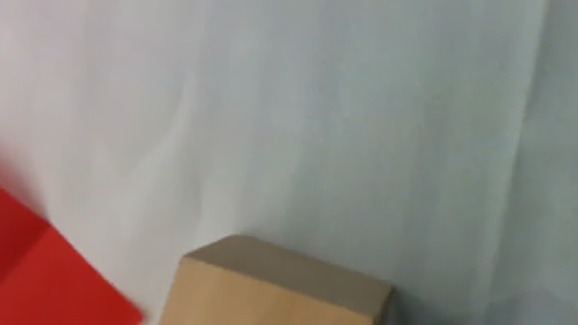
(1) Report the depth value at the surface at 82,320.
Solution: Around 12.2 inches.
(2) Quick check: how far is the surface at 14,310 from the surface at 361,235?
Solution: Around 4.9 inches.
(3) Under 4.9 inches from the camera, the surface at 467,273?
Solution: No.
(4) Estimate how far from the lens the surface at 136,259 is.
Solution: Around 12.1 inches.
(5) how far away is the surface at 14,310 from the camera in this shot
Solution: Around 12.3 inches.
